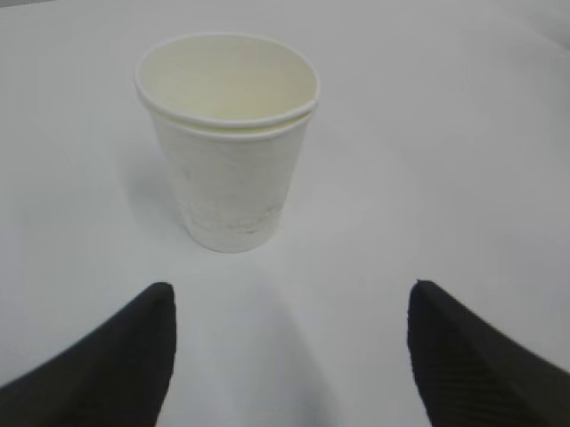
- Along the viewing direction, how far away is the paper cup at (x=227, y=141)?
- about 16.5cm
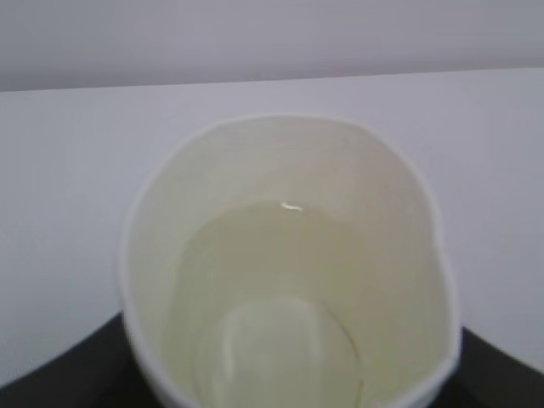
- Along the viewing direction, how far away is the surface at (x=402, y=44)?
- about 38.1cm
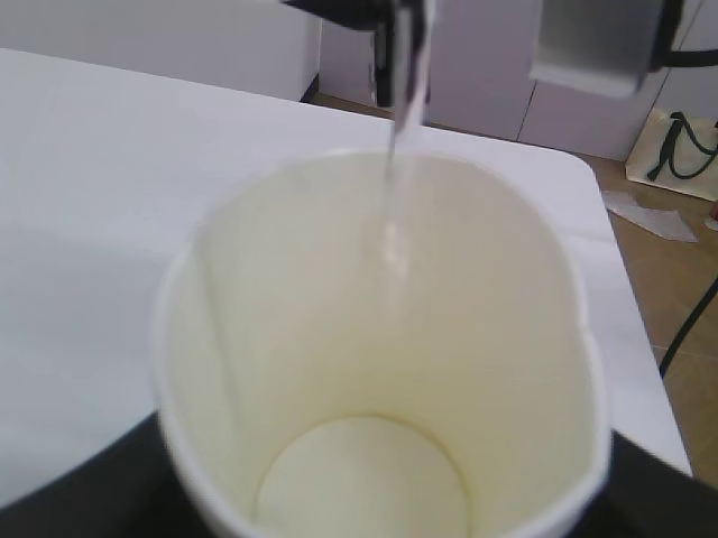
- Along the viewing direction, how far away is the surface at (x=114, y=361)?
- about 26.4cm
